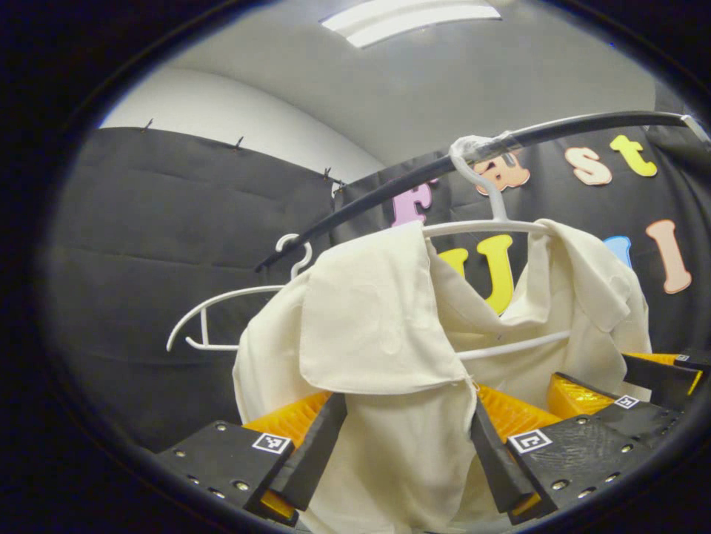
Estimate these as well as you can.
**Give me the difference in range between point 208,216 and the black rail at 556,130, the first being farther. [millimetres] Number only.**
740

**Checking: how far is the cream shirt at 378,326 from my camera right now in millimetres? Number only.**
119

**Find the real distance, not the image one, between the black rail at 556,130 and the cream shirt at 378,326. [millimetres] Number only.**
230

**Which of point 251,394 or point 286,252 is the shorter distance from the camera?**
point 251,394

**What's farther from the viewpoint: point 309,324 or point 490,219?**
point 490,219

**Range to point 412,262 in millimetres? Number only.**
132

**Calculate the distance from point 309,324 to point 286,252. [millimetres] Number only.**
306

